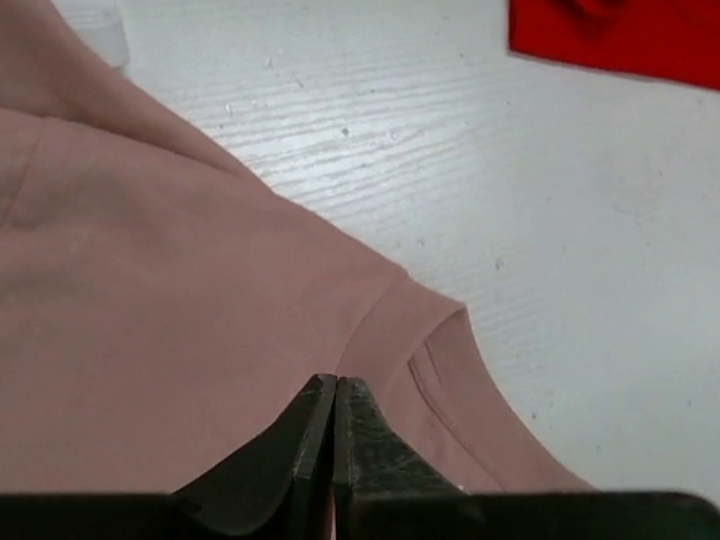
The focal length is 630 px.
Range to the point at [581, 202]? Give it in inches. Somewhere near 11.0 inches.
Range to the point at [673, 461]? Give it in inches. Depth: 10.6 inches.
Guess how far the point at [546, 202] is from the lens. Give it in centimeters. Looks like 27.4 centimeters.
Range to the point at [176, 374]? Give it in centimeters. It's about 20.7 centimeters away.
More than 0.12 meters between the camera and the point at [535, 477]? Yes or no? Yes.
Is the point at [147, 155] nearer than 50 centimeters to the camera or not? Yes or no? Yes.
